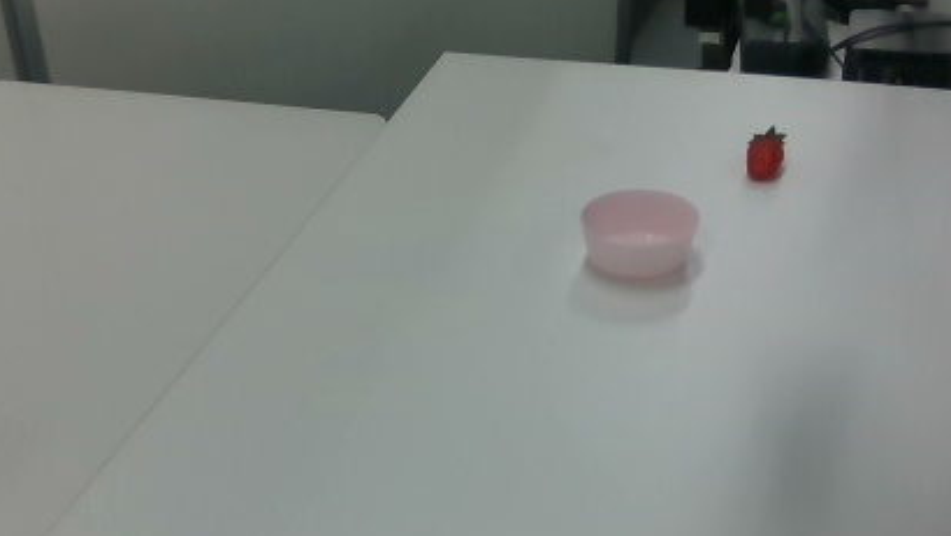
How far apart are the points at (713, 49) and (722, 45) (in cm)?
0.7
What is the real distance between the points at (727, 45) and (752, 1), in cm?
9.4
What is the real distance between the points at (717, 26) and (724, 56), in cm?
4.4
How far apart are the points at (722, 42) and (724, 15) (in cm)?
2.4
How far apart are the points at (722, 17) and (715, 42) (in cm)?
2.9
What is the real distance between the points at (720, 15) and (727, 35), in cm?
3.4
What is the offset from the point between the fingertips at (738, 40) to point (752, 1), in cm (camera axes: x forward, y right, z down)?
2.0, 1.6, -3.7
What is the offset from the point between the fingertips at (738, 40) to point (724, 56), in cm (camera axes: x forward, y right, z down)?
-4.1, -2.2, 2.4
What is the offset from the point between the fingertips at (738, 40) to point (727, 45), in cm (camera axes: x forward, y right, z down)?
-4.8, -2.2, 1.7
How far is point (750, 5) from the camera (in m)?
1.133
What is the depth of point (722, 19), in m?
1.030
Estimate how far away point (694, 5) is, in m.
1.034
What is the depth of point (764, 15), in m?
1.132
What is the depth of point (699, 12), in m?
1.038
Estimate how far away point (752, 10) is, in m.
1.134
